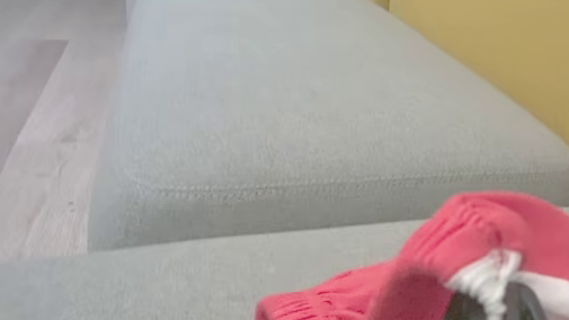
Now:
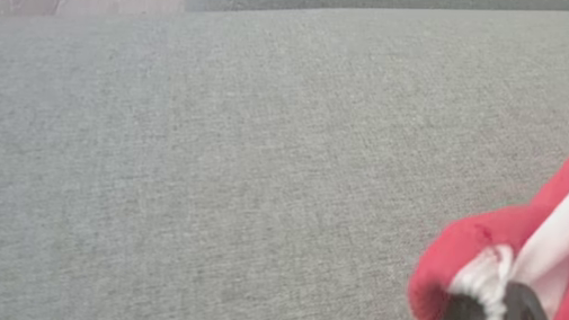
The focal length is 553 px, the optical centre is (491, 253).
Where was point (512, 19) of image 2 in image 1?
[356, 245]
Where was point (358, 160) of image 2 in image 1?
out of view
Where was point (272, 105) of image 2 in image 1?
out of view
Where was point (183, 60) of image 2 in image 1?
out of view
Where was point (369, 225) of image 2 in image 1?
out of view
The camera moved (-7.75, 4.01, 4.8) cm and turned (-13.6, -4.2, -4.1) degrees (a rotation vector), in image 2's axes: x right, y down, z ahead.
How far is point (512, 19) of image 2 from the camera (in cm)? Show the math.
Match in image 1: (356, 245)
Lens distortion: small
Without the rotation = (356, 245) rotated by (13.6, 4.2, 4.1) degrees = (400, 103)
Disparity in x = 400 - 512 = -112 px
Pixels from centre = 400 - 491 = -91 px
Depth = (focal length * move right - pixels from centre * move ahead) / disparity = (553 * (-7.75) - (-91) * 4.8) / (-112) = (-4285.75 - (-436.8)) / (-112) = -3848.95 / (-112) = 34.4 cm
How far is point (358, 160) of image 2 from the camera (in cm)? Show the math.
Match in image 1: out of view, so can't triangulate
Depth by eye ~ 21.0 cm
